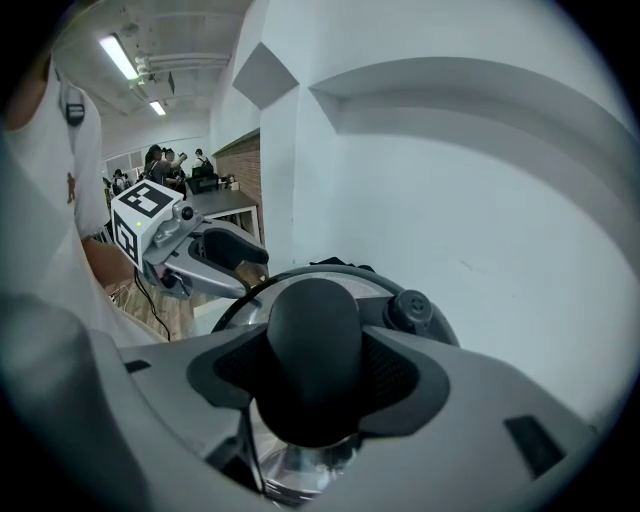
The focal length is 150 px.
Operator: Estimate how far from the lens the surface at 425,273 is.
A) 1687 mm B) 436 mm C) 3320 mm D) 858 mm
Robot: B)
Operator: Let me check the distance from the steam valve located at 410,310 to the surface at 425,273.
A) 805 mm B) 426 mm
Robot: B)
Operator: Of the steam valve located at 410,310 and the surface at 311,272, which sits deeper in the scene?
A) the surface at 311,272 B) the steam valve located at 410,310
Robot: A)
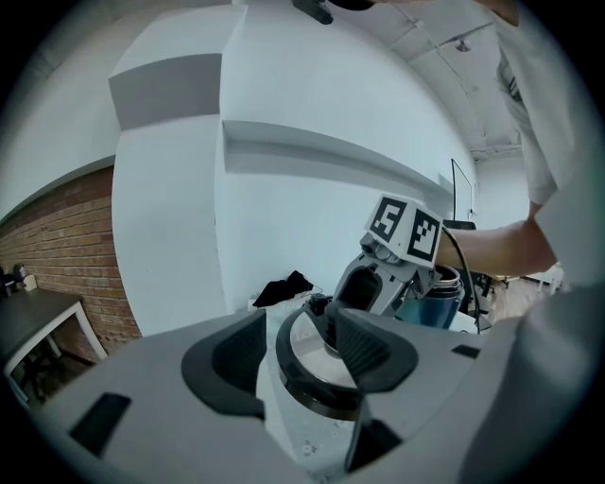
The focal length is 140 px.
Operator: Estimate how far from the lens the lid located at 317,364 is.
A) 34 mm B) 71 mm C) 302 mm D) 146 mm
Robot: D)
Operator: Let me check the distance from the surface at 302,326 to the surface at 338,291.
A) 84 mm B) 147 mm
Robot: A)
Operator: Of the surface at 302,326 and the surface at 419,195, which sits deeper in the scene?
A) the surface at 302,326 B) the surface at 419,195
Robot: B)
